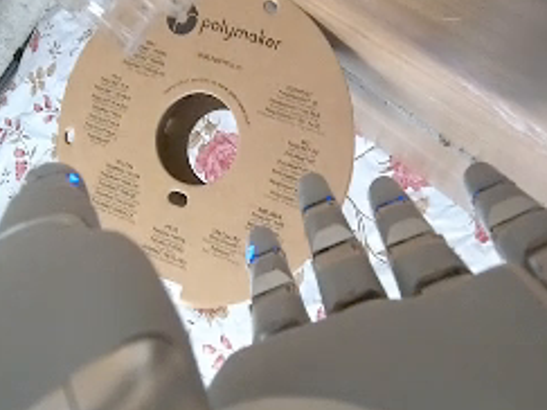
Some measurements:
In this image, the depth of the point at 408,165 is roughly five hundred eighty-five millimetres.
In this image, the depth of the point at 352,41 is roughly two hundred ninety-three millimetres.
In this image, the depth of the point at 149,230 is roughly three hundred twenty-one millimetres.
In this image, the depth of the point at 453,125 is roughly two hundred ninety-five millimetres.
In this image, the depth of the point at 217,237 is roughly three hundred fourteen millimetres.
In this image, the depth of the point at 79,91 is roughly three hundred twenty-nine millimetres.
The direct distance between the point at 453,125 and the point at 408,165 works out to two hundred ninety-four millimetres.
